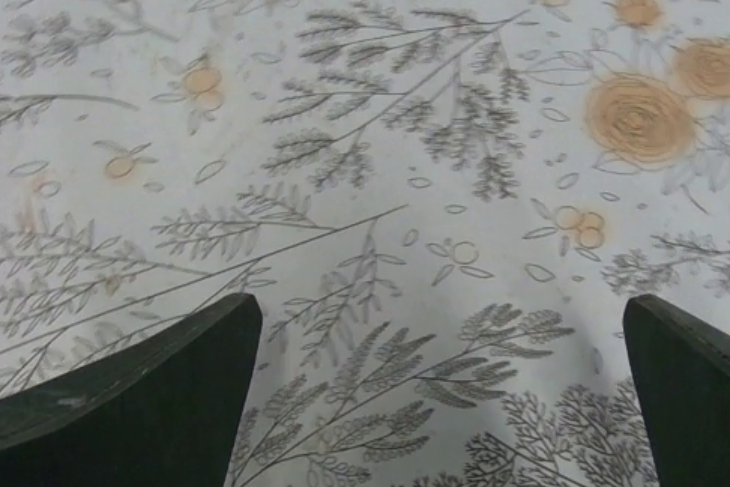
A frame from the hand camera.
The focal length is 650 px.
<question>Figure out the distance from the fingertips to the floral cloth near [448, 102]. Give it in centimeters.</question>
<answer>10.5 centimetres</answer>
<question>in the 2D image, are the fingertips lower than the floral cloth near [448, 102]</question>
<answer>yes</answer>
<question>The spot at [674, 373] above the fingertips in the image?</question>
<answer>no</answer>
